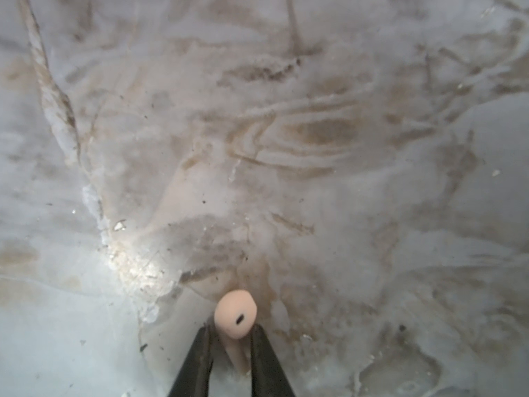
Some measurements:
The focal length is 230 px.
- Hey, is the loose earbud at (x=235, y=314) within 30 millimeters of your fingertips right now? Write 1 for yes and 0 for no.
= 1
